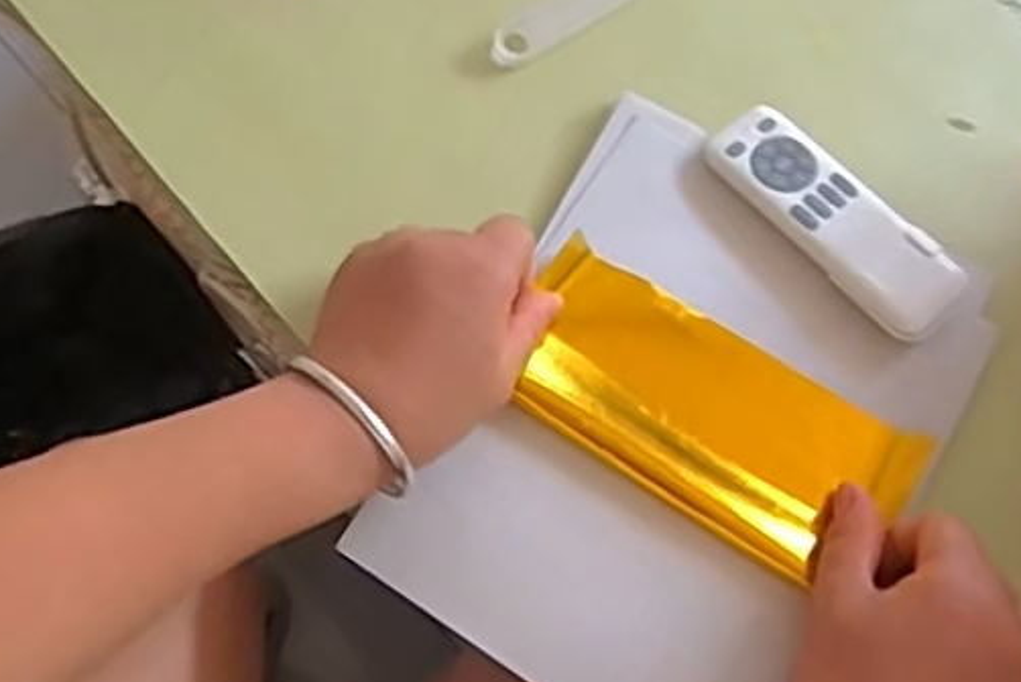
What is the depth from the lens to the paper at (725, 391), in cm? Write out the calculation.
Edge pixels: (538, 283), (909, 497)
Actual size parallel to the image plane ≈ 18.0 cm
Size in pixels = √((909 − 538)² + (497 − 283)²) = 428 px
Focal length ≈ 1140 px
Depth = focal length × actual size / size in pixels = 1140 × 18.0 / 428 = 47.9 cm
